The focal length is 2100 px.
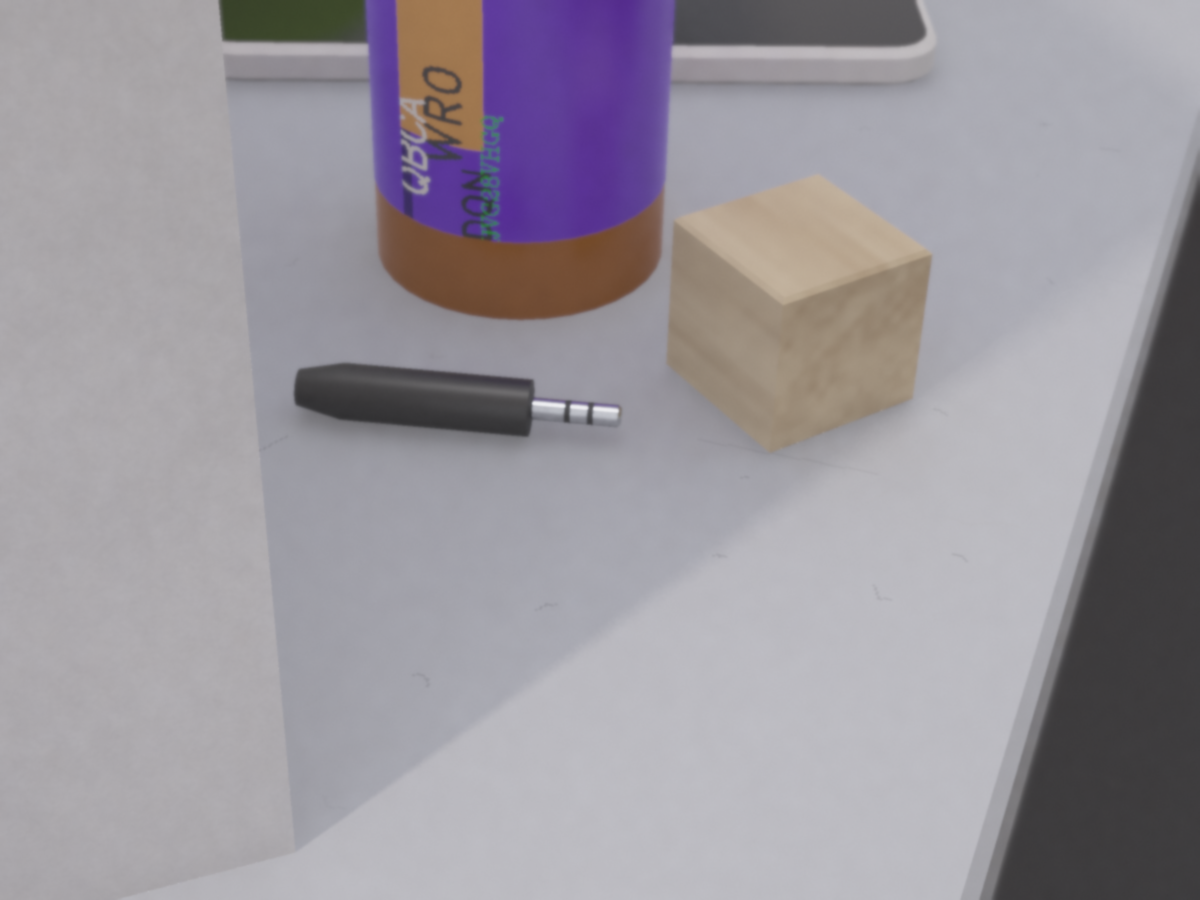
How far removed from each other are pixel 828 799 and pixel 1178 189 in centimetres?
17.7

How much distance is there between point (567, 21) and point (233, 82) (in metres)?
0.119

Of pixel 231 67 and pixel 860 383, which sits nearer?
pixel 860 383

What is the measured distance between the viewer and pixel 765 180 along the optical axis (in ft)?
1.271

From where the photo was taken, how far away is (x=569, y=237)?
0.340 metres

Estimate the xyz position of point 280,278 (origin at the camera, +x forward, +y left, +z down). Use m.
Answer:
(0.356, 0.054, -0.029)

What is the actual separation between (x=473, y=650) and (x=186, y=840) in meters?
0.052

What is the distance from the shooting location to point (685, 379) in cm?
33.3

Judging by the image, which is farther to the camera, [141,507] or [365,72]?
[365,72]

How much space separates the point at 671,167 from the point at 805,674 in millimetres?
139

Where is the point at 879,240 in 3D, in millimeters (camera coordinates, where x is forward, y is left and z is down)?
(316, -42, -32)

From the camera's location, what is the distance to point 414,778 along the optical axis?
0.262m

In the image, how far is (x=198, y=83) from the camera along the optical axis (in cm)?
19.0

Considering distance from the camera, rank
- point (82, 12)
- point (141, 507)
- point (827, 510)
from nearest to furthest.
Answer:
point (82, 12)
point (141, 507)
point (827, 510)

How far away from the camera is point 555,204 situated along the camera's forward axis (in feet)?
1.100

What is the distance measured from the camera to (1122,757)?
46.54 inches

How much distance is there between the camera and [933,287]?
14.13 inches
